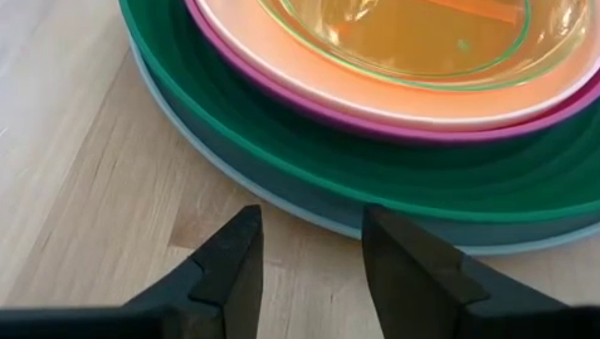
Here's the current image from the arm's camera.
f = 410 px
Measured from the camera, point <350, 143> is 15.9 cm away.
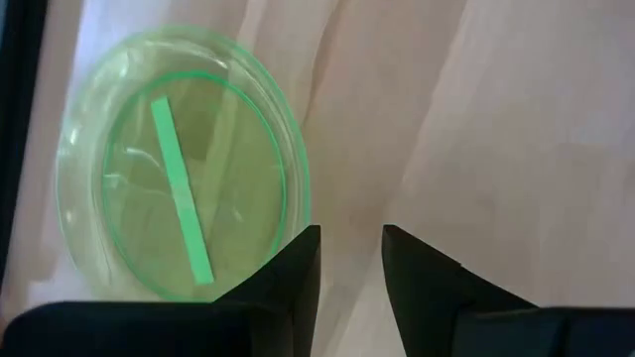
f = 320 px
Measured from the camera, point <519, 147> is 11.9 cm away.
